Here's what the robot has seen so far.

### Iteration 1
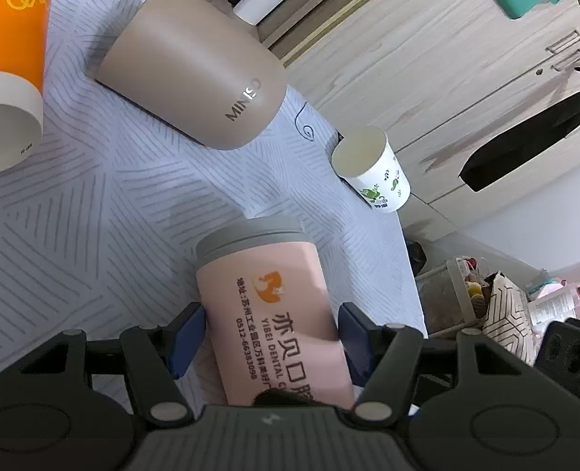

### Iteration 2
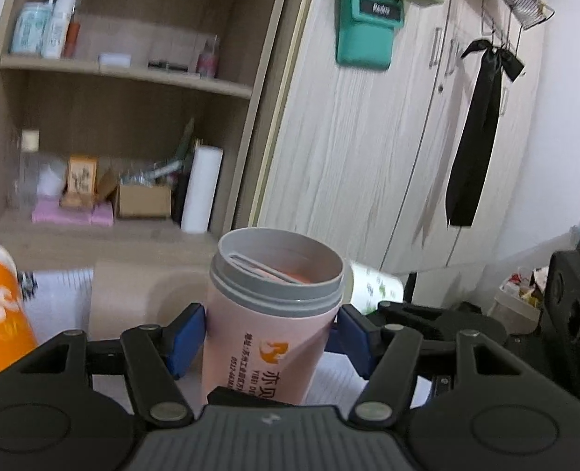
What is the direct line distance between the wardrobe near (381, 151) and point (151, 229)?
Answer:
Around 50.4 cm
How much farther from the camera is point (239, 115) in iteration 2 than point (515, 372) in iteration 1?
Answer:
55.9 cm
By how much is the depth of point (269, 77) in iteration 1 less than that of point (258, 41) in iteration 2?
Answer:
39.6 cm
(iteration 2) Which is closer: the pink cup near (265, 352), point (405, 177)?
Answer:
The pink cup near (265, 352)
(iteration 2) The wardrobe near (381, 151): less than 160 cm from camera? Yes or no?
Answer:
Yes
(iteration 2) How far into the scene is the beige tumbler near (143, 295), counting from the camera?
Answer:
Around 20.7 cm
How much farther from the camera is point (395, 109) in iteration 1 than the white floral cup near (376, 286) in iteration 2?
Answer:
30.5 cm
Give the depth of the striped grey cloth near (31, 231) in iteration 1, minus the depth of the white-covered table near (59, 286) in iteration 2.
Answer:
-13.8 cm
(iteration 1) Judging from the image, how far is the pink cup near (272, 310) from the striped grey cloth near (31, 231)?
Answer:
Around 10.7 cm
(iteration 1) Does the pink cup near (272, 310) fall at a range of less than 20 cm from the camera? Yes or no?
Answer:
Yes
